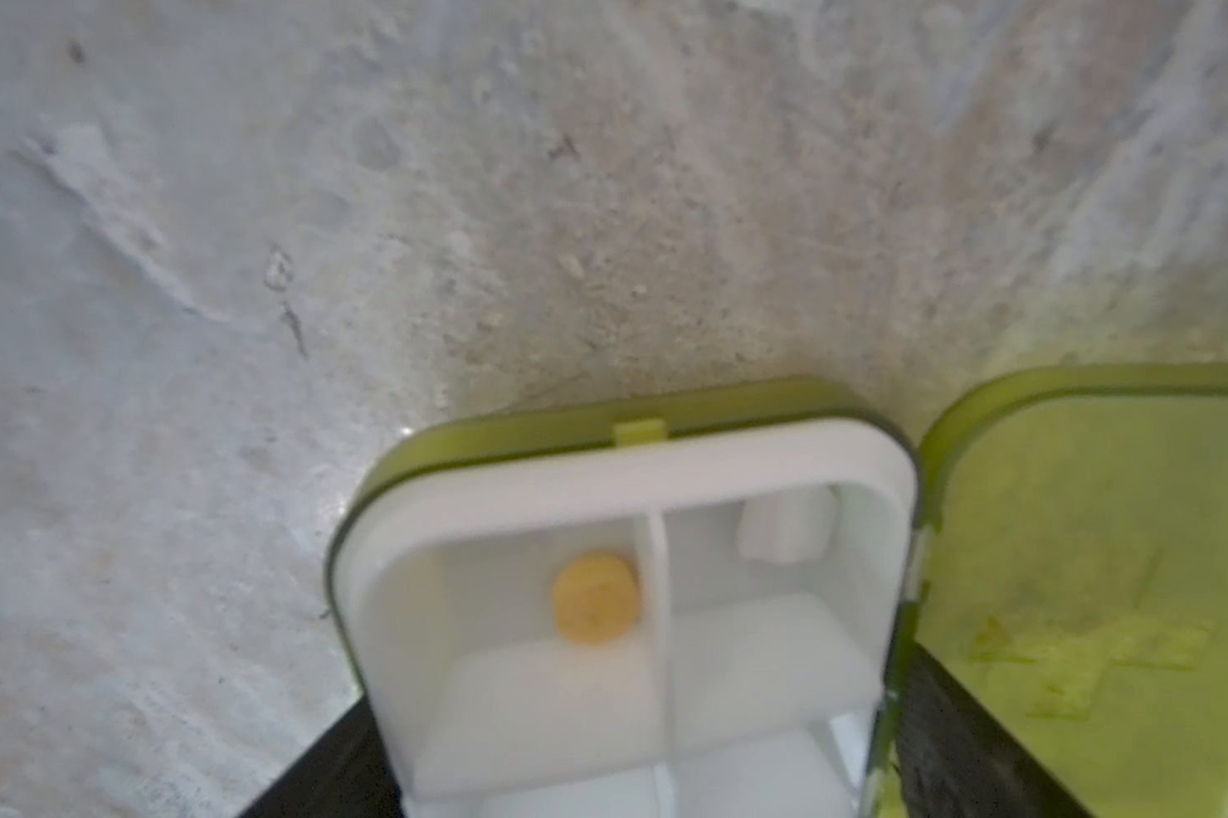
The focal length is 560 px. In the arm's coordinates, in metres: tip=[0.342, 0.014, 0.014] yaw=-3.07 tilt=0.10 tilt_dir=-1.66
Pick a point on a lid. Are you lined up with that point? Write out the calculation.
Lid: at (1203, 557)
Spot straight below the gripper: (659, 658)
Error right in the image ≈ 0.088 m
Error up in the image ≈ 0.021 m
Image right, in the arm's axes = (cos(yaw), sin(yaw)) = (cos(-3.07), sin(-3.07)) = (-0.997, -0.072)
Image up, in the arm's axes = (-sin(yaw), cos(yaw)) = (0.072, -0.997)
Move = error right × image right + error up × image up = 0.088 × (-0.997, -0.072) + 0.021 × (0.072, -0.997) = (-0.086, -0.027) m
Target = tip + move = (0.342, 0.014) + (-0.086, -0.027) = (0.256, -0.013) m
Distance to move = √((-0.086)² + (-0.027)²) = 0.090 m
Lined up (within 0.02 m)? 0.090 ≥ 0.02, so no
